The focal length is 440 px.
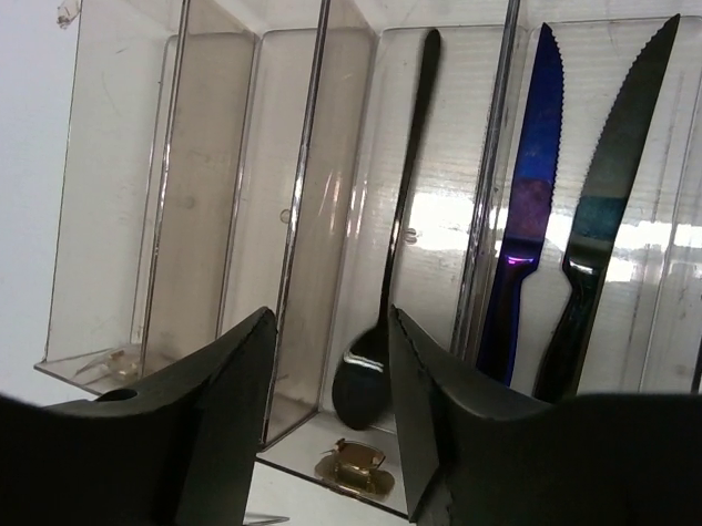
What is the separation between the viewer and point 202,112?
243 mm

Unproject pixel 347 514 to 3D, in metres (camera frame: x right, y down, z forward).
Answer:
(-0.002, 0.147, 0.249)

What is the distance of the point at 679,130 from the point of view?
0.190 metres

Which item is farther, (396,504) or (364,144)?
(364,144)

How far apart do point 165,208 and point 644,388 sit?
0.247m

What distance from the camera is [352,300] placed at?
0.249 m

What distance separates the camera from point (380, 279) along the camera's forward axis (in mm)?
242

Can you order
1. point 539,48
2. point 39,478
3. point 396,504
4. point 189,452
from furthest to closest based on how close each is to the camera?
point 539,48
point 396,504
point 189,452
point 39,478

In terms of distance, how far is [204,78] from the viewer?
0.782 feet

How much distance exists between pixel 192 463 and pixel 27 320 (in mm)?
382

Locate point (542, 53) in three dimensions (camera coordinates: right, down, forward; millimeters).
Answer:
(92, -101, 209)

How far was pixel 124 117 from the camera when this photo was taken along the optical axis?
0.318 meters

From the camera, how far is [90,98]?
274 millimetres

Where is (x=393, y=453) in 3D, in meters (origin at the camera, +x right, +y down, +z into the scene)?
(0.021, 0.097, 0.219)

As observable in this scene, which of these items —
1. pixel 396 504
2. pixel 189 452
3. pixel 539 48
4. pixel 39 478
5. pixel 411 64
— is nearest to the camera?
pixel 39 478

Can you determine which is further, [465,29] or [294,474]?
[465,29]

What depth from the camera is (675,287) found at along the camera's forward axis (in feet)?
0.625

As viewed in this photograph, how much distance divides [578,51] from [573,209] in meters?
0.075

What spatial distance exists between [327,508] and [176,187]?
20.4 cm

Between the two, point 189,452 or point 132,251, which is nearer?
point 189,452

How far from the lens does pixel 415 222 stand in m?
0.235

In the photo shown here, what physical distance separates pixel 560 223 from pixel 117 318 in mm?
303

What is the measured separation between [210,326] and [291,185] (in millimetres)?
107
